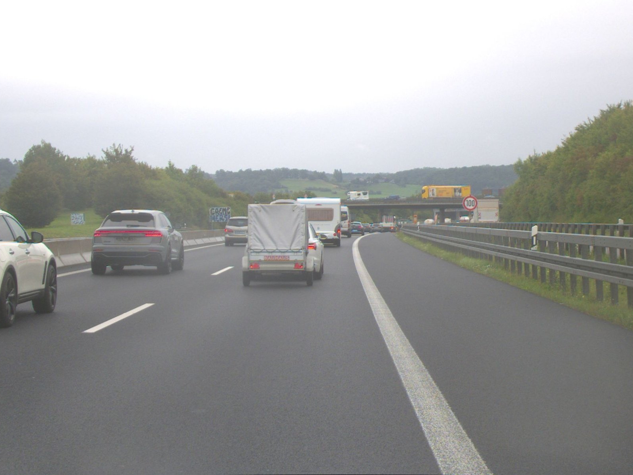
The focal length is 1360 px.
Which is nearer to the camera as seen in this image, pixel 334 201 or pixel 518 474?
pixel 518 474

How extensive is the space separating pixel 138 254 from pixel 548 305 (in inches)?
563

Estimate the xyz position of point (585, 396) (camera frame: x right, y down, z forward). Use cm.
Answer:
(226, 132, 1136)

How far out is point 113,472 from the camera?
813 centimetres

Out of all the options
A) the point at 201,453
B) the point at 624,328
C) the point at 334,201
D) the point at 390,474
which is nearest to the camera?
the point at 390,474

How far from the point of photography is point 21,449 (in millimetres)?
8898

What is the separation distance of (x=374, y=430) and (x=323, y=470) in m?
1.53

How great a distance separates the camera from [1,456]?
8.62 metres

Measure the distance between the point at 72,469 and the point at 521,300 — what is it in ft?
56.2

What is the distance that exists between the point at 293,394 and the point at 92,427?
2221 mm

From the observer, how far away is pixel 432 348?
15.5 metres

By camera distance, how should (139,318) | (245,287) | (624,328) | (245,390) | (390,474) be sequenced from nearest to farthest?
(390,474) < (245,390) < (624,328) < (139,318) < (245,287)

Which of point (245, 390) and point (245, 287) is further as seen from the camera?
point (245, 287)

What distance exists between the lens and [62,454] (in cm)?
869

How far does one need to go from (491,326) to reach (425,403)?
7.78 meters

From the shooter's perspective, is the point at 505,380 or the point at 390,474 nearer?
the point at 390,474

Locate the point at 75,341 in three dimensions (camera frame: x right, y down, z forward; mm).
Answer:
(-2904, 1247, 16362)

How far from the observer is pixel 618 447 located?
8.99 meters

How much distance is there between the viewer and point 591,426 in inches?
385

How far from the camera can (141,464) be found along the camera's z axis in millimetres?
8279

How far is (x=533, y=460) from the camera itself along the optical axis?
27.4 ft

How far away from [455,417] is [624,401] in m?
1.76

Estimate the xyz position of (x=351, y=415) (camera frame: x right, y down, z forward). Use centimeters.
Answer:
(27, 136, 1044)
